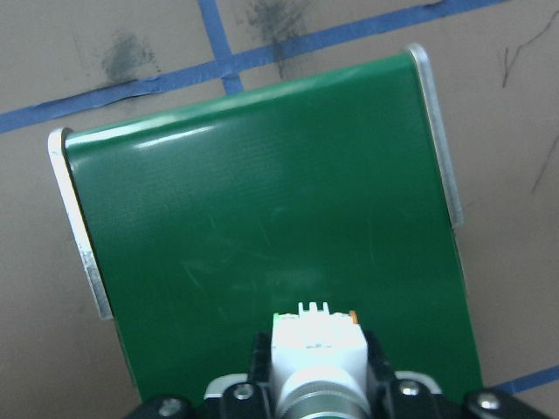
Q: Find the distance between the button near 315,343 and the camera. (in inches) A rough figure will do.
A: 5in
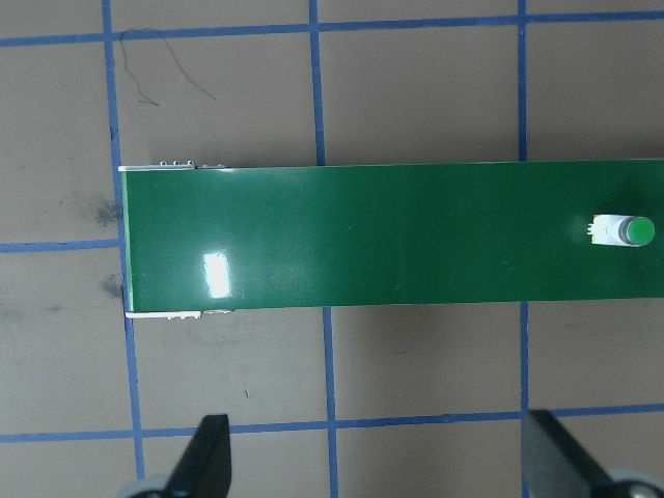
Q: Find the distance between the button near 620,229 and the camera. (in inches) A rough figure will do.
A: 18in
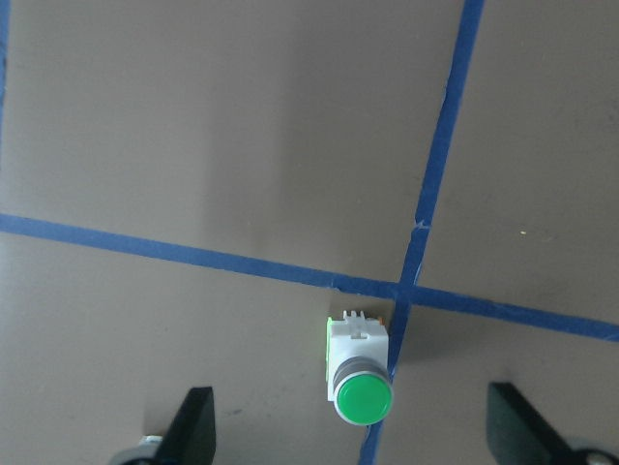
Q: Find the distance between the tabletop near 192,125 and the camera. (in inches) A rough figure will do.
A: 9in
